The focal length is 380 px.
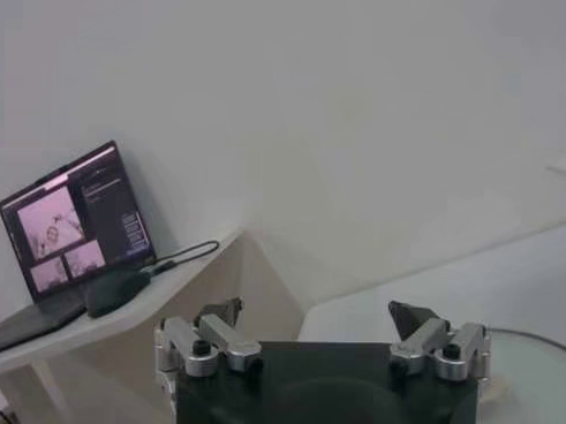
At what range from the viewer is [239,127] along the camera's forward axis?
0.707 metres

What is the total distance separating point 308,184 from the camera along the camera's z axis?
2.297 feet

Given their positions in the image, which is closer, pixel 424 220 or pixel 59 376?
pixel 424 220

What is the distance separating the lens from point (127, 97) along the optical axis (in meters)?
0.750

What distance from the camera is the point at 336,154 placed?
67.3 centimetres

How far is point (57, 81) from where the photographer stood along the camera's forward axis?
30.67 inches

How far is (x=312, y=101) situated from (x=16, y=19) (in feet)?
2.010

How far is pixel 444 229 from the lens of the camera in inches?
25.75

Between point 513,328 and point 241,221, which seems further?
point 241,221

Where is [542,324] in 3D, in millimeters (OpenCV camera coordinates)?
(300, 130, 419)

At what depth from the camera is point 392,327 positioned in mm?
552

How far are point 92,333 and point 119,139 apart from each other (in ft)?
1.447

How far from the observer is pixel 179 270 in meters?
0.578

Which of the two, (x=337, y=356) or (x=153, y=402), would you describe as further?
(x=153, y=402)

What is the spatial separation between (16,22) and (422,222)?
87.2cm

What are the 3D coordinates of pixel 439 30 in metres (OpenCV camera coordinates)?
(0.247, -0.286, 0.583)

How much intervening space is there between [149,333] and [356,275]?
495 millimetres

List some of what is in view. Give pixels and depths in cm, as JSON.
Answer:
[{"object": "laptop", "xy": [75, 218], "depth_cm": 80.9}]
